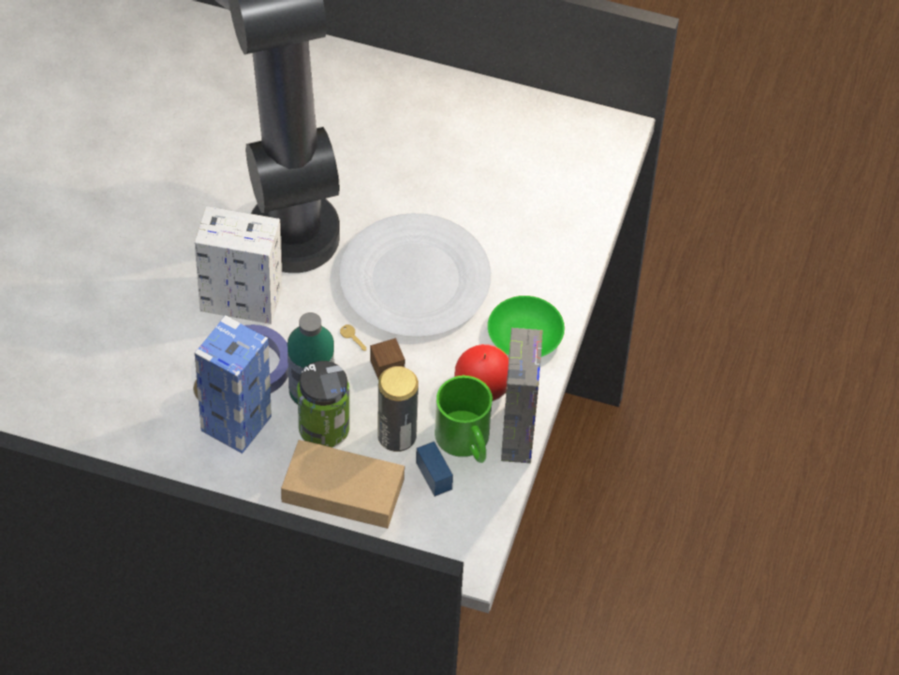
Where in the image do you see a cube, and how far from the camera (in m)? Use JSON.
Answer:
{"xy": [386, 356], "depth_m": 3.692}

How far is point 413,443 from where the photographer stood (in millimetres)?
3651

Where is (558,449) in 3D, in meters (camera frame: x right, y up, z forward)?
(0.183, -0.188, 4.570)

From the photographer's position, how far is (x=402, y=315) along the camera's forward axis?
3.769 m

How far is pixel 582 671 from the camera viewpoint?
4334 millimetres

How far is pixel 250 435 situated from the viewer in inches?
143.10

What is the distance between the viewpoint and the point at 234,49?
4.041 metres

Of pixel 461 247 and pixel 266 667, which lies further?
pixel 461 247

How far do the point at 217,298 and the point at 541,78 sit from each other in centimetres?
61.5

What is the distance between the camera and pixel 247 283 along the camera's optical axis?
145.36 inches

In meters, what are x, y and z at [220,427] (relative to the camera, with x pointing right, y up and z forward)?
(-0.304, -0.119, 3.618)

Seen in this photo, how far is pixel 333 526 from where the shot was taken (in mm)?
3071

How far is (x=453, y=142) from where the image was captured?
3.954 m

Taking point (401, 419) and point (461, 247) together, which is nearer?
point (401, 419)

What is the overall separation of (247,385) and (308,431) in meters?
0.128

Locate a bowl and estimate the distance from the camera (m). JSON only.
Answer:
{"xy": [525, 318], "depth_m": 3.776}

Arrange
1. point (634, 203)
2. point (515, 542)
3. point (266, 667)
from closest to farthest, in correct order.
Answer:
point (266, 667)
point (634, 203)
point (515, 542)

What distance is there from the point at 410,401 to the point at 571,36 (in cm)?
65.9

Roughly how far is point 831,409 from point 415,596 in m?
1.683
